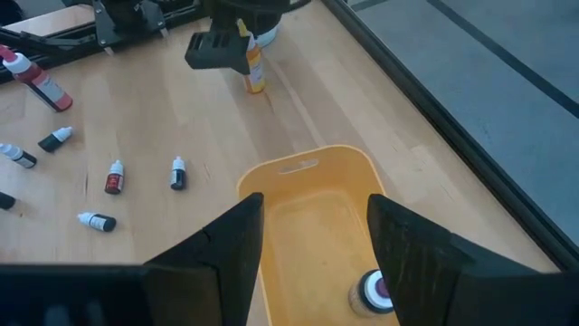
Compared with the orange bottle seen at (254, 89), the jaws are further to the right in the image.
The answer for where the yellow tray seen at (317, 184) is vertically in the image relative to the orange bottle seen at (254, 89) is down.
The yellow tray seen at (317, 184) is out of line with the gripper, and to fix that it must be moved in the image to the left.
